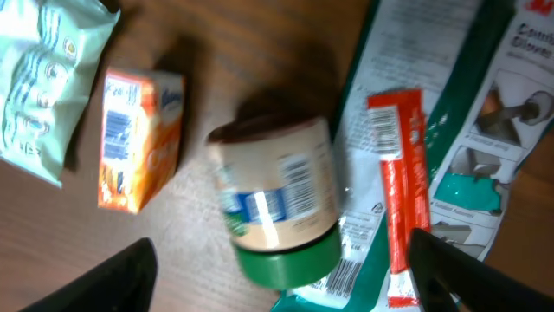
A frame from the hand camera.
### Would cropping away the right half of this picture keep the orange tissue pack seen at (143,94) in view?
yes

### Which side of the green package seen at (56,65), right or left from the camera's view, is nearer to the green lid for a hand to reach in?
right

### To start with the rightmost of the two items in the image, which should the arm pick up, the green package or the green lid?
the green lid

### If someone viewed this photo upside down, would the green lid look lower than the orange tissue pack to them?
no

